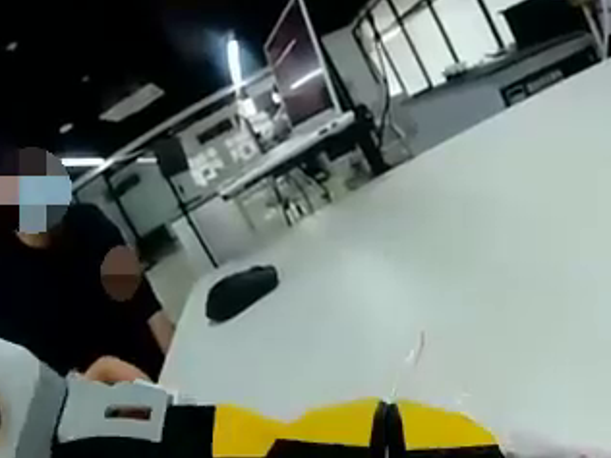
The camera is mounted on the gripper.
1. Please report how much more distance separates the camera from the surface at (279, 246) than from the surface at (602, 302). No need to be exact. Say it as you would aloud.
fifty centimetres
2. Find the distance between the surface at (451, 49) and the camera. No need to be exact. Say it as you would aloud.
four hundred forty-seven centimetres
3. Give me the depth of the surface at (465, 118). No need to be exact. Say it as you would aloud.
two hundred forty-eight centimetres
